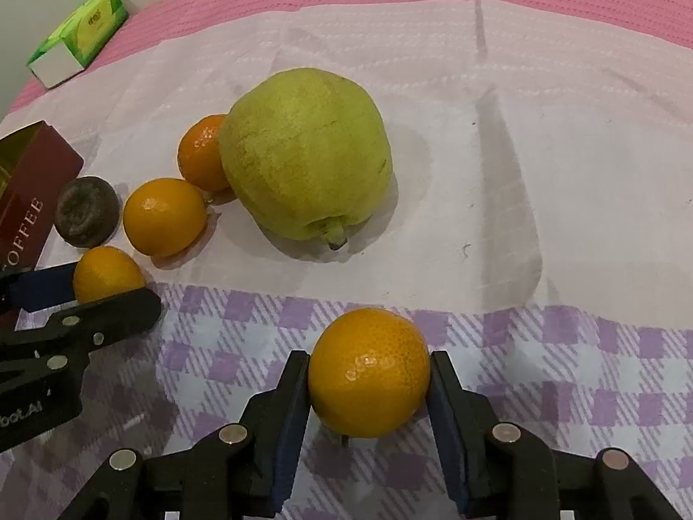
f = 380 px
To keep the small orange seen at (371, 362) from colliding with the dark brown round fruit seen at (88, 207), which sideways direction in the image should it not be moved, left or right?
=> left
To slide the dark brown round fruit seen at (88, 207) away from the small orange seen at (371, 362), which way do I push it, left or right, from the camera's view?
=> left
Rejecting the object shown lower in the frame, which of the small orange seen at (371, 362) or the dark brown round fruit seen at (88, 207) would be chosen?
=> the dark brown round fruit
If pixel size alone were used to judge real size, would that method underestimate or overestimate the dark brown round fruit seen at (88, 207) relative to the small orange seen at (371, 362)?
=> underestimate
